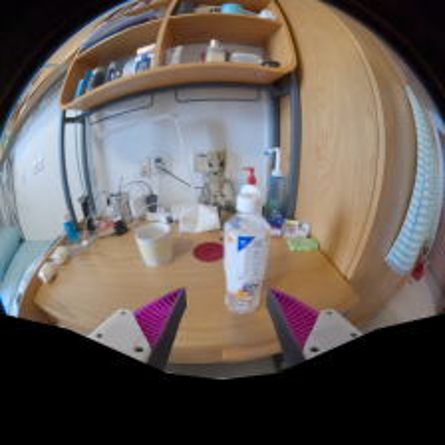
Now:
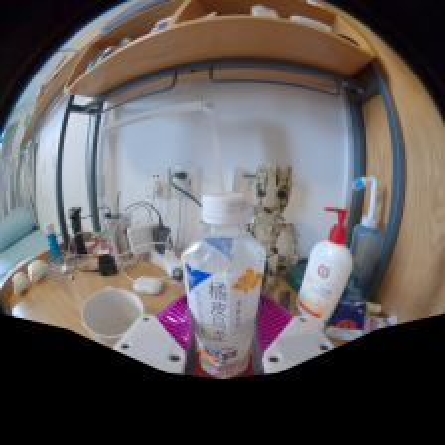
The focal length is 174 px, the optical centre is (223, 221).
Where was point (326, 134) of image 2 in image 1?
[251, 121]
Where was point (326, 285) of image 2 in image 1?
[250, 205]
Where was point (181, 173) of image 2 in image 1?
[158, 159]
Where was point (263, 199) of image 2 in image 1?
[212, 168]
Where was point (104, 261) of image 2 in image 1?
[118, 225]
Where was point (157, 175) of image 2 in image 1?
[141, 162]
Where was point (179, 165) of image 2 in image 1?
[156, 154]
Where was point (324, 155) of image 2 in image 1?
[250, 136]
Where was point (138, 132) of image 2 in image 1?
[121, 133]
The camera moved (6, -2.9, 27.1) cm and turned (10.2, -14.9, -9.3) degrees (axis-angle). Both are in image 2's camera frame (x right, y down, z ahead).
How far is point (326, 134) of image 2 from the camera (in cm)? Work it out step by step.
Match in image 1: (251, 121)
Lens distortion: too large to triangulate
Depth by eye ≈ 36.0 cm
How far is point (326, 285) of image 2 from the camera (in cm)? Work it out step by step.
Match in image 1: (250, 205)
Lens distortion: too large to triangulate
Depth by eye ≈ 21.1 cm
